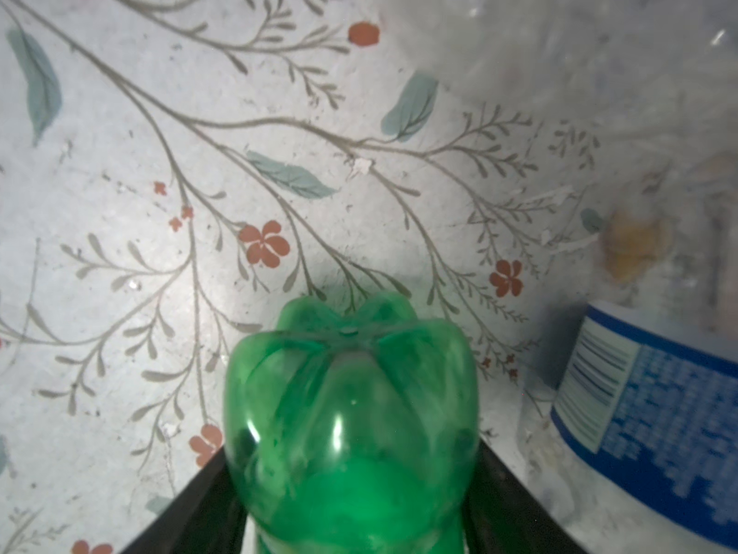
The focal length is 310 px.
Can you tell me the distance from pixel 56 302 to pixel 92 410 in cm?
3.6

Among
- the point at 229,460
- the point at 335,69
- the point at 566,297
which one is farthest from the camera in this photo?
the point at 566,297

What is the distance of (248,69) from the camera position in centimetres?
8.8

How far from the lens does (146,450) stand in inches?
4.30

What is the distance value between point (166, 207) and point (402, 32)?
8.8cm

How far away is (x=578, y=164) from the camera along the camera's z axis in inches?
4.43

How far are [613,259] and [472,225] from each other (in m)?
0.061

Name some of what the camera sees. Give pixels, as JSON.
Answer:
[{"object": "green bottle", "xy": [351, 412]}]

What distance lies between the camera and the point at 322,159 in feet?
0.320

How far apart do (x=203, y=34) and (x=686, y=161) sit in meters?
0.171

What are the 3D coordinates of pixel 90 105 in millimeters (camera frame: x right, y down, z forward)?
(-79, -46, 84)

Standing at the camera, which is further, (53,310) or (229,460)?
(53,310)

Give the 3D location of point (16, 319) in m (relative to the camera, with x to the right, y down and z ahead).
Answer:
(-0.110, 0.012, 0.092)

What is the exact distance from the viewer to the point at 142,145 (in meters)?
0.088

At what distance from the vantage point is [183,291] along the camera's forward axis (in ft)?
0.325

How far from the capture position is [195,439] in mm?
112

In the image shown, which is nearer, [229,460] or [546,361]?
[229,460]

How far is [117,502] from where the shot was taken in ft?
0.367
